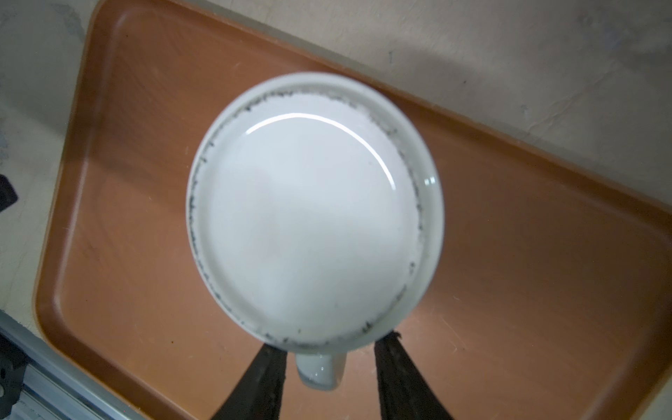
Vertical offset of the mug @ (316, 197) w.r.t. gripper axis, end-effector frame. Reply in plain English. 5.8 cm up in the tool frame.
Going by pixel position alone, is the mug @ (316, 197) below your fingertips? No.
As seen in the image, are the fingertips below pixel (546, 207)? Yes.
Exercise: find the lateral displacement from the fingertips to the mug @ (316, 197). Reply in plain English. My estimate is 0.4 cm left.
